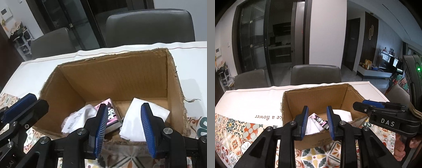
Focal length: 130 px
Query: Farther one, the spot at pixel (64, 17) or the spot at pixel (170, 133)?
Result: The spot at pixel (64, 17) is further away.
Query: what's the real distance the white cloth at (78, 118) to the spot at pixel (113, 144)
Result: Around 5.0in.
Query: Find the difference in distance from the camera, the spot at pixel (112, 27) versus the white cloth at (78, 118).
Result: Estimated 10.5in.
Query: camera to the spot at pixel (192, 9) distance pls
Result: Somewhere near 32.3in.
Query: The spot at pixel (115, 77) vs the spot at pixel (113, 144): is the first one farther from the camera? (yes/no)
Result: yes
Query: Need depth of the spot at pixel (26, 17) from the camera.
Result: Close to 59.0in.
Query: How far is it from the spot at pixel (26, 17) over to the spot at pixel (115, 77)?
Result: About 78.4in.
